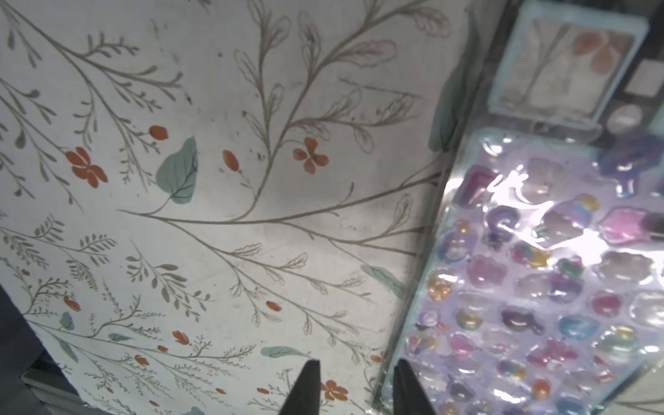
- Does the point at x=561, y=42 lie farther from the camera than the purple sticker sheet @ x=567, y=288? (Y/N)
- N
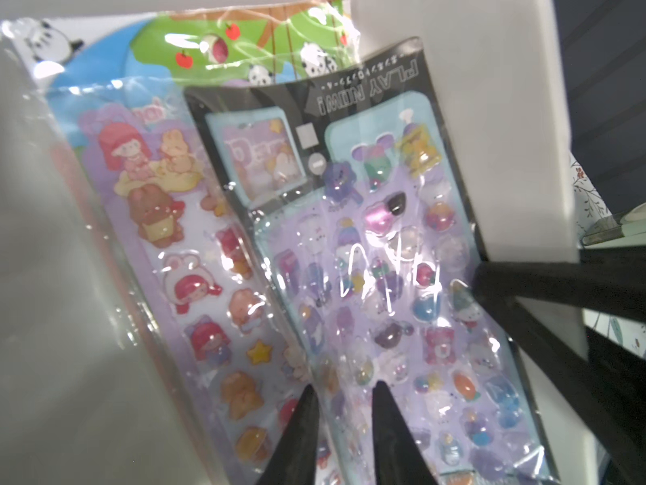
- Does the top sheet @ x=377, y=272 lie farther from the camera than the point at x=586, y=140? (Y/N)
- N
